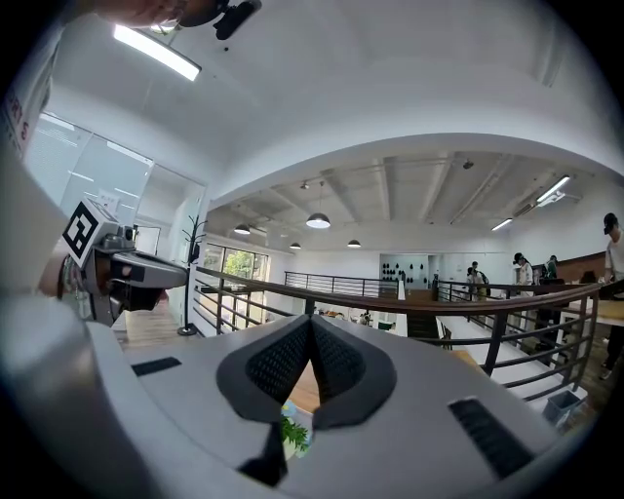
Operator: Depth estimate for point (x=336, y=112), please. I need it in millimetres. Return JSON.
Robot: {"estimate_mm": 1181}
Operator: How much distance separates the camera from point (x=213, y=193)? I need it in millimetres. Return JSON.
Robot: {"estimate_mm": 2089}
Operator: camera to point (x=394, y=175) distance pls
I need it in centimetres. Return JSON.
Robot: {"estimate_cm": 338.1}
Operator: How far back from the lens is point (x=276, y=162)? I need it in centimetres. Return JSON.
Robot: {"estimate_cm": 143.9}
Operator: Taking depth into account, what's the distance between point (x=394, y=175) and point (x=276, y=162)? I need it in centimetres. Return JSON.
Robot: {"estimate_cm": 332.0}
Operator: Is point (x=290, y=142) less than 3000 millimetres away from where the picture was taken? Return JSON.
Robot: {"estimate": true}
